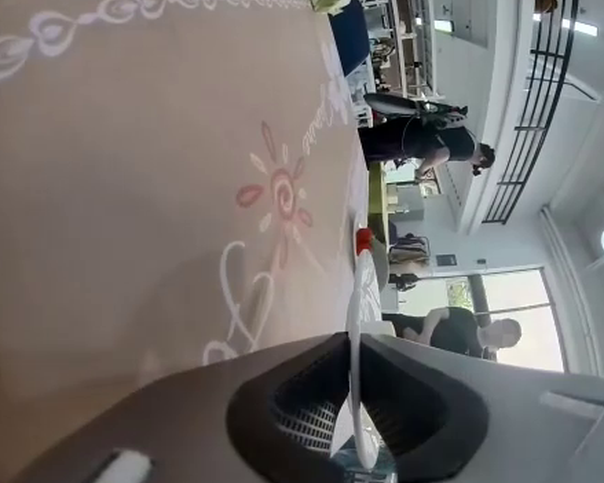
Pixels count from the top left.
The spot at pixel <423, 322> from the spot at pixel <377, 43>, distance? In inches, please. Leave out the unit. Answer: 122.9
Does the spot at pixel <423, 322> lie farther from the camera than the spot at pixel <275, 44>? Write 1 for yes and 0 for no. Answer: 1
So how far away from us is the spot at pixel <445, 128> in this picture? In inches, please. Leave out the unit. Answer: 45.9
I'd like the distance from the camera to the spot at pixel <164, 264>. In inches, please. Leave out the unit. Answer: 3.2
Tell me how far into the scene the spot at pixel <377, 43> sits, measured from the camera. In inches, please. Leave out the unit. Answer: 73.6
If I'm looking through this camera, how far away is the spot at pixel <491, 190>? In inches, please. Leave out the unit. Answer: 108.6
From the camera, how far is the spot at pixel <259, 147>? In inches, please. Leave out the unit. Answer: 5.7
